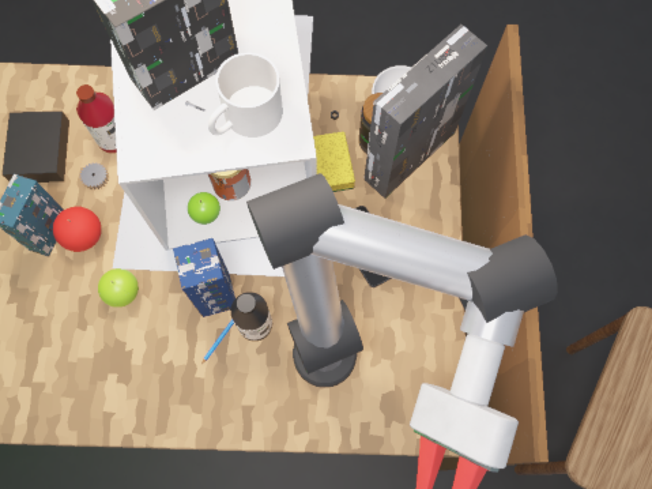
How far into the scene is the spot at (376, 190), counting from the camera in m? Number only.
1.32

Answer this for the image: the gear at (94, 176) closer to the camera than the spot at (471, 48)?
Nope

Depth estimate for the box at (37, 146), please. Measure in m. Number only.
1.31

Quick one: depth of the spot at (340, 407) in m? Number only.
1.19

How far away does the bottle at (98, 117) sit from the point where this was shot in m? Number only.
1.23

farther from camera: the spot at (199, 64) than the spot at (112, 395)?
Nope

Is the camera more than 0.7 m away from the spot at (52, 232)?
Yep

